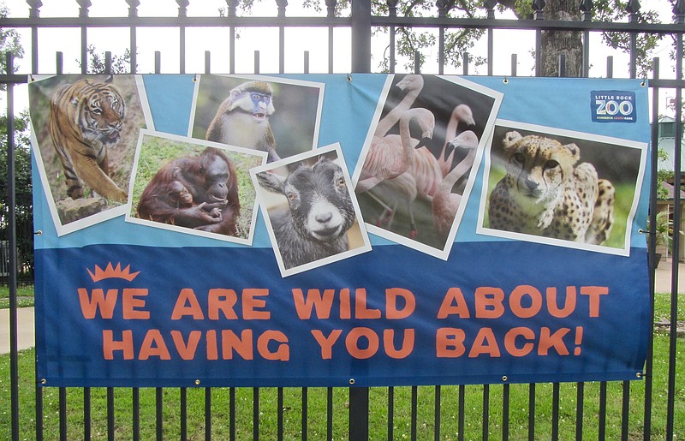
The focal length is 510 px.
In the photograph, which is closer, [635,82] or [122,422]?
[635,82]

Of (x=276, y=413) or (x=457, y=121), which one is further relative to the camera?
(x=276, y=413)

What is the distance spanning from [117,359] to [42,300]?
0.49 meters

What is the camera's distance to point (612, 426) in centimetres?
414

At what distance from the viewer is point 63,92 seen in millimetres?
2633

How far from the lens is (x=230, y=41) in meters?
2.63

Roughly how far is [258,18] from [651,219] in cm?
237

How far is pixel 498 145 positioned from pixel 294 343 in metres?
1.48

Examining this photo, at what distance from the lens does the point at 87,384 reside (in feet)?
8.63

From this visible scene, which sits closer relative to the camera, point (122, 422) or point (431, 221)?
point (431, 221)

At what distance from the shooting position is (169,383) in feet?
8.61

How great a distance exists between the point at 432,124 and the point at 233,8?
119 centimetres

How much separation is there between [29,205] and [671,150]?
2470 cm

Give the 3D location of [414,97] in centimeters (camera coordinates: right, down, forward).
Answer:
(37, -64, 264)

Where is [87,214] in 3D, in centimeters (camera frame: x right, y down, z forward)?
(-130, -3, 261)

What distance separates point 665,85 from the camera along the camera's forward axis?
2734 millimetres

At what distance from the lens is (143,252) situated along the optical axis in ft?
8.55

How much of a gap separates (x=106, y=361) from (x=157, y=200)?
34.2 inches

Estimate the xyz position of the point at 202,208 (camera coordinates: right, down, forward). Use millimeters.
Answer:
(-715, -61, 2611)

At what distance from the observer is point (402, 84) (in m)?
2.63

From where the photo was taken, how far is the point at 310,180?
2613mm
